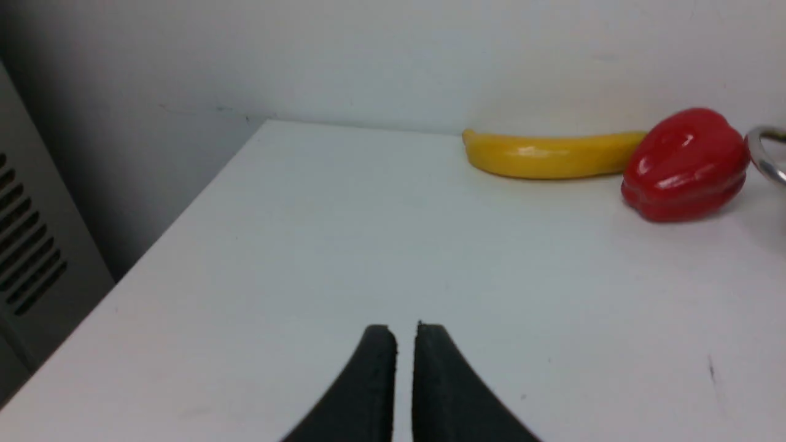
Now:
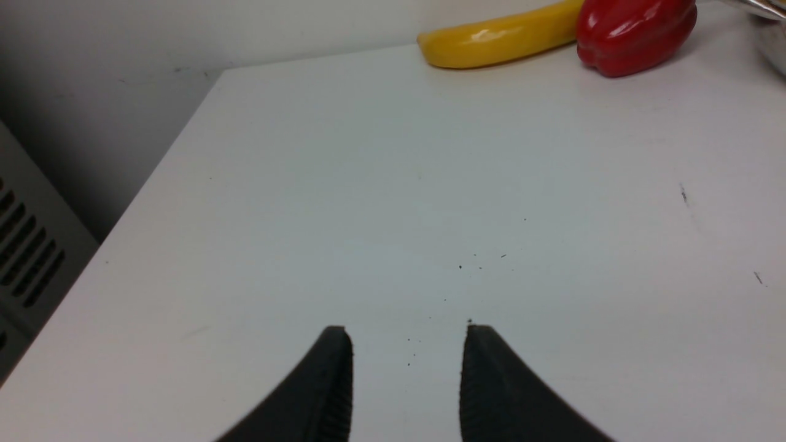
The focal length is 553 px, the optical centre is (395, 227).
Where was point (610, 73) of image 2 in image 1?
[651, 217]
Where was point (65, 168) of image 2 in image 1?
[85, 171]
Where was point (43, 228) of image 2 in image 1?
[51, 238]
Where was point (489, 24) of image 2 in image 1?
[538, 141]
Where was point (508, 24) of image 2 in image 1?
[557, 145]
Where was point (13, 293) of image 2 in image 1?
[8, 300]
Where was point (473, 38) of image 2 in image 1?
[520, 151]
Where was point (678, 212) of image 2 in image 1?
[701, 393]
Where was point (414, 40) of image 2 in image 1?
[459, 133]
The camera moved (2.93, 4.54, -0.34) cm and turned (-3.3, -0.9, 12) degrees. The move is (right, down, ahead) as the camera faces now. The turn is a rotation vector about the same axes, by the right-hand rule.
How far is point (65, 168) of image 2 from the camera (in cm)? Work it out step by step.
Match in image 1: (85, 171)
Lens distortion: small
With the camera's turn undone = (85, 171) rotated by (3.3, 0.9, -12) degrees = (87, 204)
Shift in y = 204 - 168 = 36 px
Pixels from centre = 204 - 227 = -23 px
Depth = (focal length × move down - pixels from centre × move ahead) / shift = (553 × 4.54 - (-23) × (-0.34)) / 36 = (2510.62 - 7.82) / 36 = 2502.8 / 36 = 69.5 cm
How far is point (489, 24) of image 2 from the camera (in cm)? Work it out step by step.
Match in image 1: (538, 141)
Lens distortion: small
With the camera's turn undone = (538, 141) rotated by (3.3, 0.9, -12) degrees = (524, 78)
Shift in y = 78 - 24 = 54 px
Pixels from centre = 78 - 227 = -149 px
Depth = (focal length × move down - pixels from centre × move ahead) / shift = (553 × 4.54 - (-149) × (-0.34)) / 54 = (2510.62 - 50.66) / 54 = 2459.96 / 54 = 45.6 cm
